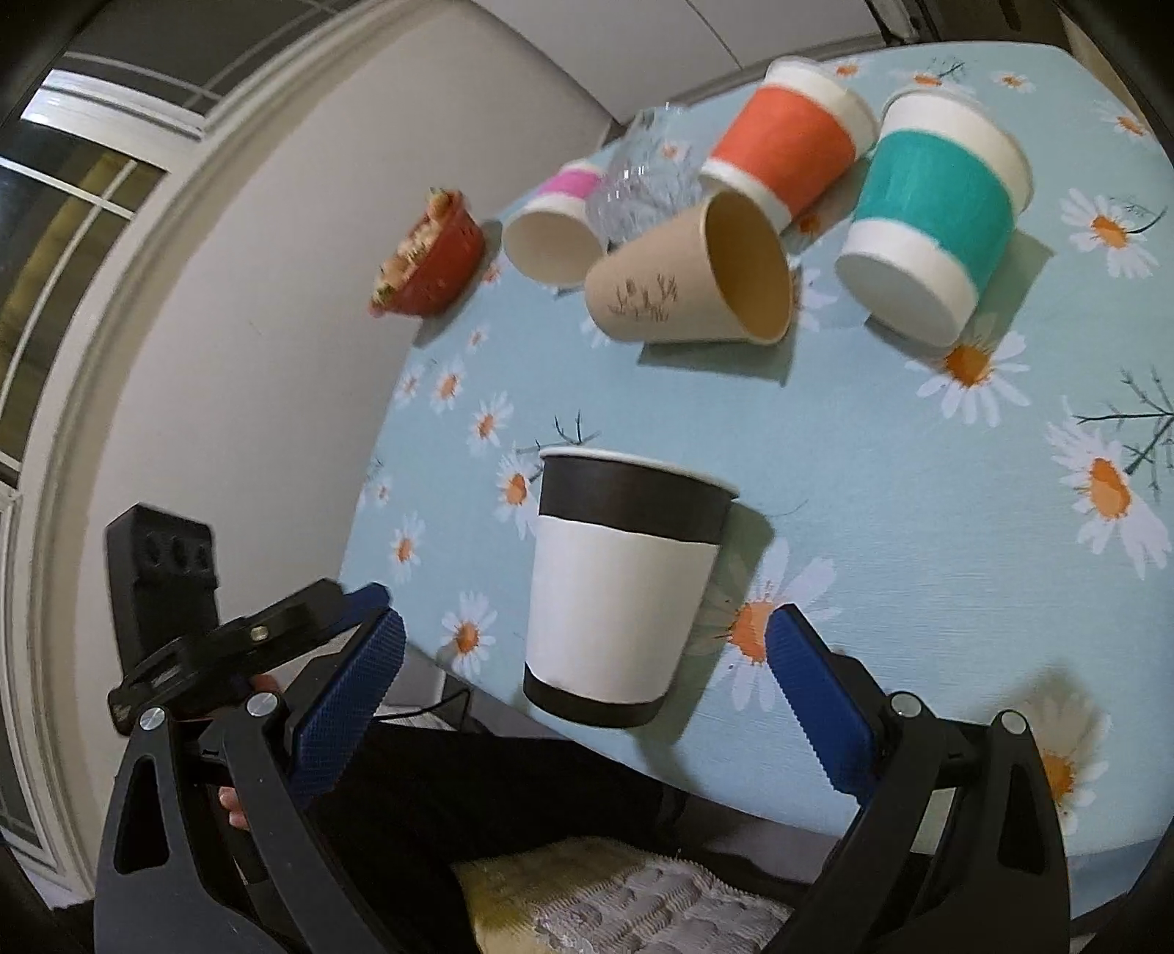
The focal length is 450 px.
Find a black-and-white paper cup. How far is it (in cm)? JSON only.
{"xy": [629, 531], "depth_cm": 13.6}
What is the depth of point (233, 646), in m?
0.12
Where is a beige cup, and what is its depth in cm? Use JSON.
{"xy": [703, 276], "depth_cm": 15.1}
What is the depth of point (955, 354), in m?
0.12
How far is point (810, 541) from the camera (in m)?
0.15
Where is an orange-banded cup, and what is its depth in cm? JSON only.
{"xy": [789, 147], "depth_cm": 15.0}
